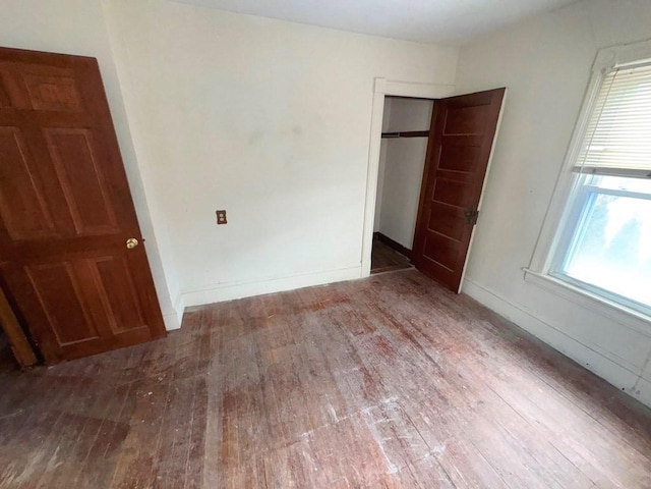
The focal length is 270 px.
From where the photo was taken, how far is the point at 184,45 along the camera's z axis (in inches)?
77.0

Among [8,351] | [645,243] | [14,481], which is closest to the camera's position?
[14,481]

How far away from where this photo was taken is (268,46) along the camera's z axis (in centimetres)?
213

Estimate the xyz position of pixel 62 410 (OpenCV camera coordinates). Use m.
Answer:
(-1.56, 0.98, 1.61)

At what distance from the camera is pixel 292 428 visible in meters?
1.52

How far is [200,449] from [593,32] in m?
3.41

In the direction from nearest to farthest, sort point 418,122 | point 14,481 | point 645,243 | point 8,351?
point 14,481, point 645,243, point 8,351, point 418,122

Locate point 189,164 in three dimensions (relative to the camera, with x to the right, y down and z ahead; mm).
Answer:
(-1110, -653, 2215)

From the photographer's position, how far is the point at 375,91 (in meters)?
2.52

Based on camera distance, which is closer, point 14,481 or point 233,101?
point 14,481

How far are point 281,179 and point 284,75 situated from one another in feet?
2.75

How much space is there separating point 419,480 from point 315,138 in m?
2.48

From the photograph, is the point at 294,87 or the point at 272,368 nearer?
the point at 272,368

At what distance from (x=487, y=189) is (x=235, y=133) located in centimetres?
235

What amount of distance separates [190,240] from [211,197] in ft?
1.45

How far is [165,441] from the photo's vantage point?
1449 millimetres

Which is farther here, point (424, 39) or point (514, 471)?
point (424, 39)

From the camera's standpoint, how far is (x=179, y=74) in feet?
6.55

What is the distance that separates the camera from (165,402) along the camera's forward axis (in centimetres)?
166

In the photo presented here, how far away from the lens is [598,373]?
1905 millimetres

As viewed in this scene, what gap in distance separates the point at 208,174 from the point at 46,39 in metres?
1.10

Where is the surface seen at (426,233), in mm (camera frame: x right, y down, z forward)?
(1211, -128, 3242)

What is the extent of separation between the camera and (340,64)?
7.76 ft
